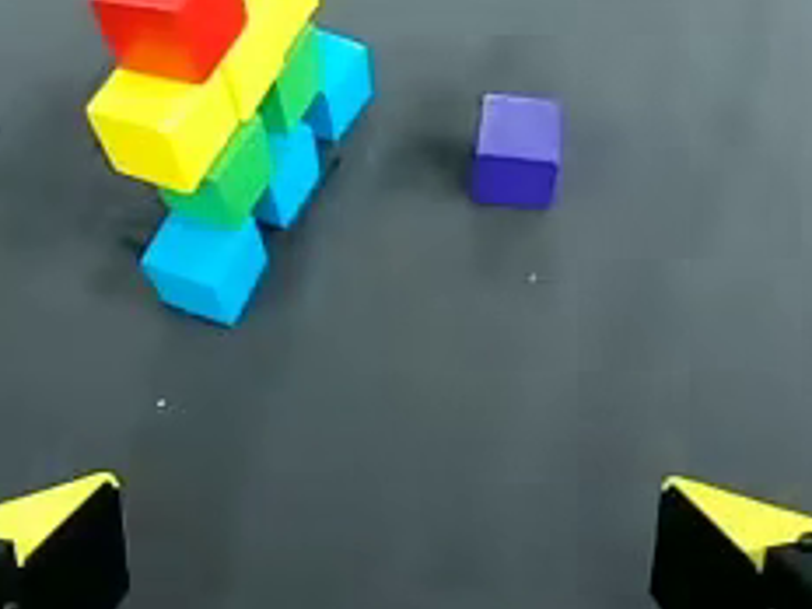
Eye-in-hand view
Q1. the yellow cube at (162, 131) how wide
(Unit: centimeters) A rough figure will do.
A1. 4 cm.

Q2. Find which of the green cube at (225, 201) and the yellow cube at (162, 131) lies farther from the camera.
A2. The green cube.

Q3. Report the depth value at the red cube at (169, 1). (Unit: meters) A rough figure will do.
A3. 0.18 m.

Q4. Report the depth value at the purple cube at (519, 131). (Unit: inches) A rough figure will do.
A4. 10 in.

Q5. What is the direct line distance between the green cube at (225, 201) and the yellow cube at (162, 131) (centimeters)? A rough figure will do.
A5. 4 cm.

